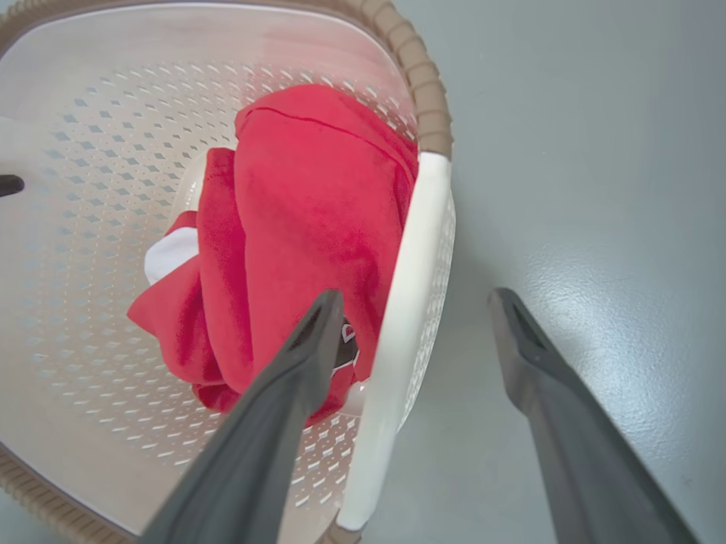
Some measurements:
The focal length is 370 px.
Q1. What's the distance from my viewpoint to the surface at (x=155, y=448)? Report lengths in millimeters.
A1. Somewhere near 209 millimeters.

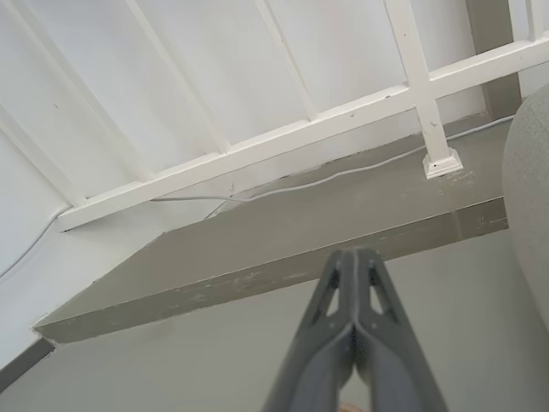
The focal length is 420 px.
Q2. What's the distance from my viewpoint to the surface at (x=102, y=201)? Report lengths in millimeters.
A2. Somewhere near 990 millimeters.

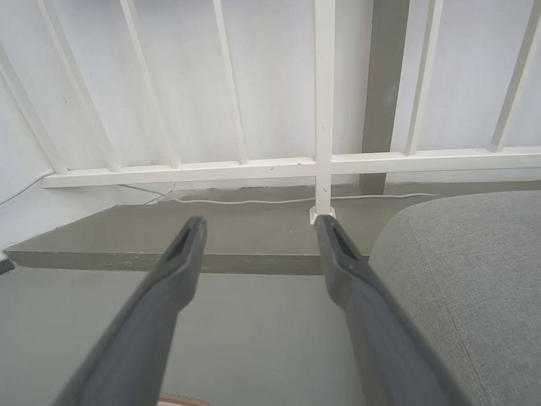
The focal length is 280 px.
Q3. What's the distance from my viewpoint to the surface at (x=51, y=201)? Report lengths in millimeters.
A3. Somewhere near 853 millimeters.

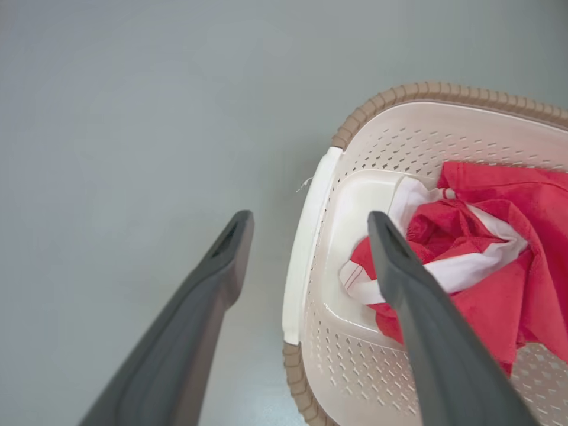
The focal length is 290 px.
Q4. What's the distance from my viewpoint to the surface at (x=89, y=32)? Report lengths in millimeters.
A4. Somewhere near 311 millimeters.

